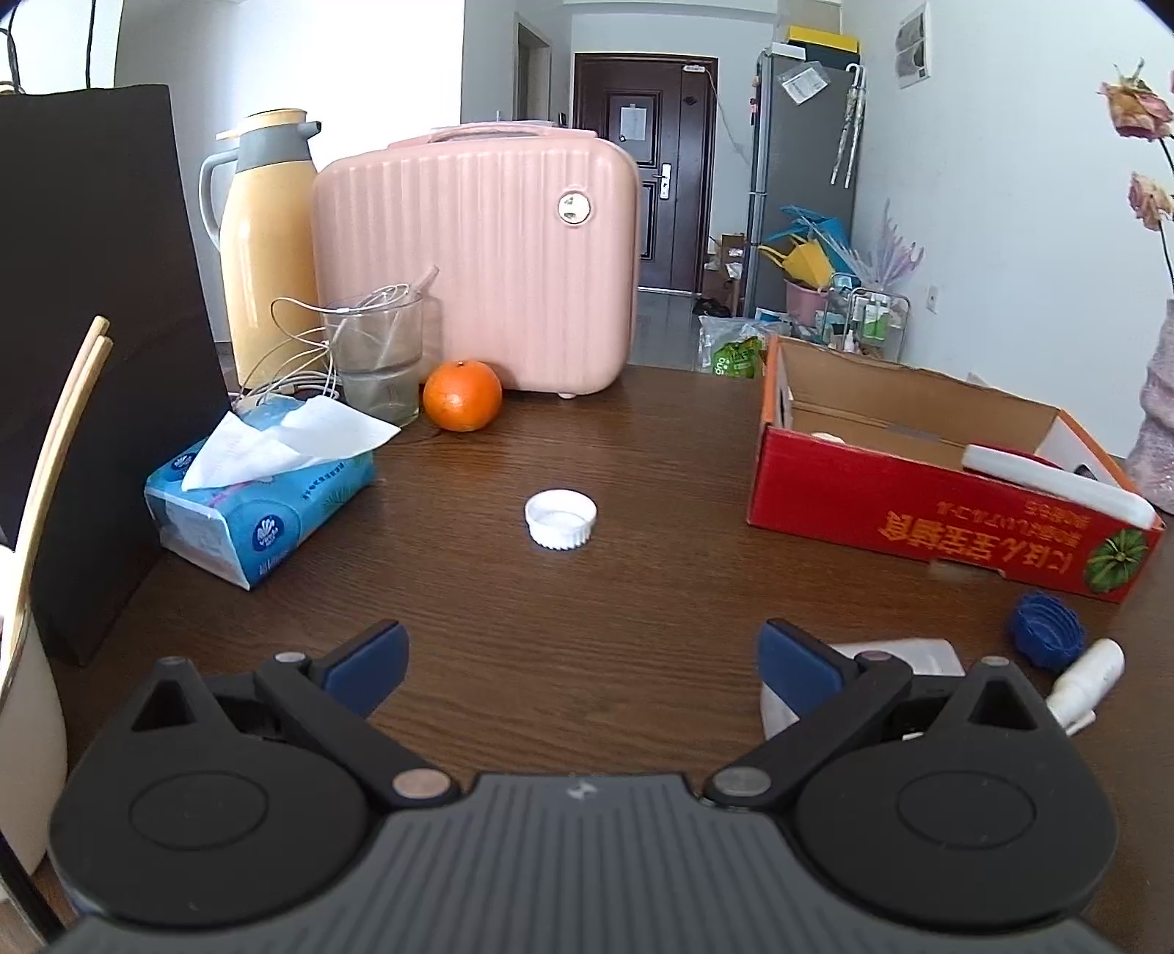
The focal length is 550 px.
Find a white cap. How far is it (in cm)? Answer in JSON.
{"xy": [560, 518], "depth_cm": 32.1}
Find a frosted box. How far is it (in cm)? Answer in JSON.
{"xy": [931, 658], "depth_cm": 18.8}
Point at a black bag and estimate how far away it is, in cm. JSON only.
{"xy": [117, 416], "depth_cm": 24.1}
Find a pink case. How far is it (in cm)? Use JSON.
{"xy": [478, 265], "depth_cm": 42.9}
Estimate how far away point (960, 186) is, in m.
1.23
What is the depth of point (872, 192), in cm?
207.1
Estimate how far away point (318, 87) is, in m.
2.07
